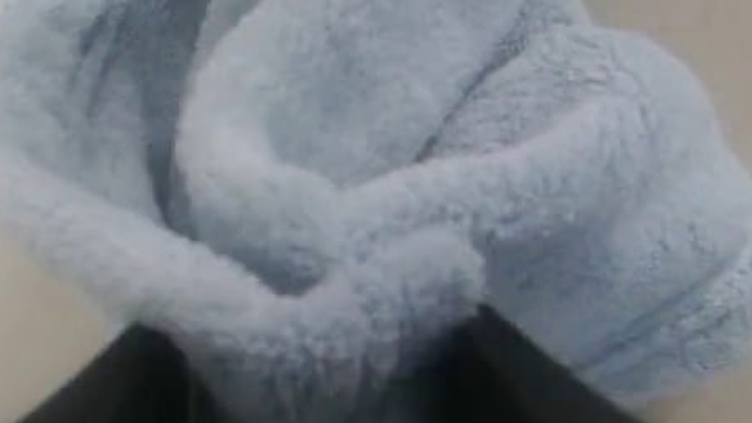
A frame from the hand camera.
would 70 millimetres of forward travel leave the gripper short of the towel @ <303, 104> Nope
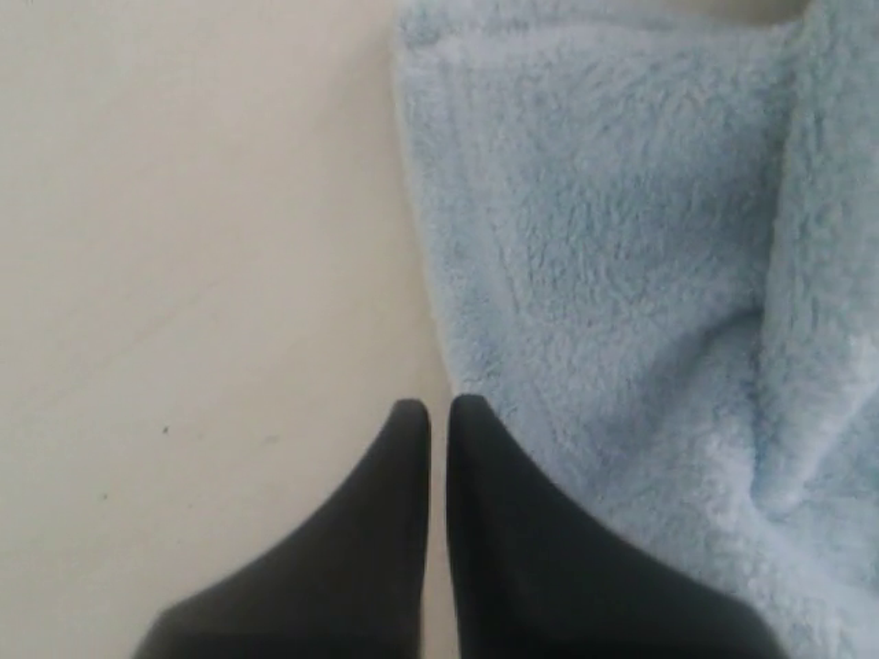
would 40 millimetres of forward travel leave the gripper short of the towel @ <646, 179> Yep
